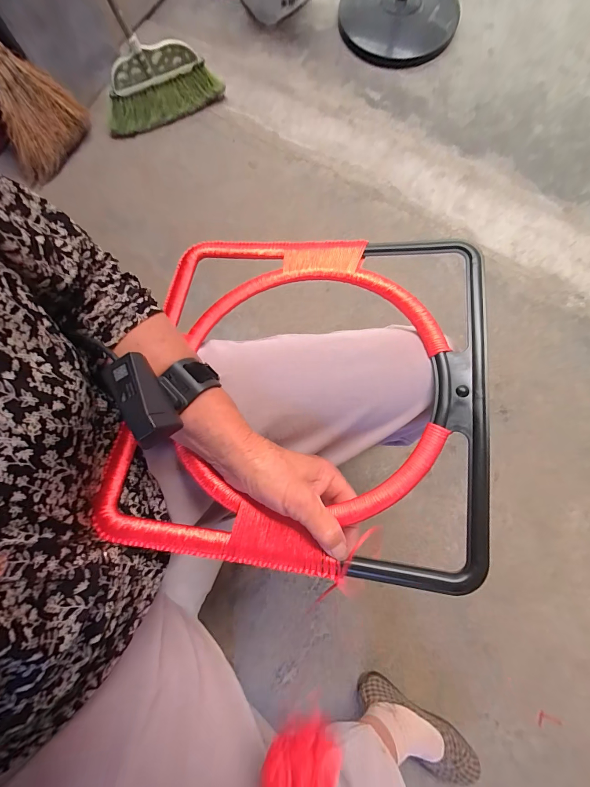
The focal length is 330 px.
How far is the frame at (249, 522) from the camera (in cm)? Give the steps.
Edge pixels: (93, 500), (489, 500)
Actual size: about 38.1 cm
Apparent size = 489 - 93 = 396 px
Distance = focal length * actual size / apparent size = 330 * 38.1 / 396 = 31.8 cm
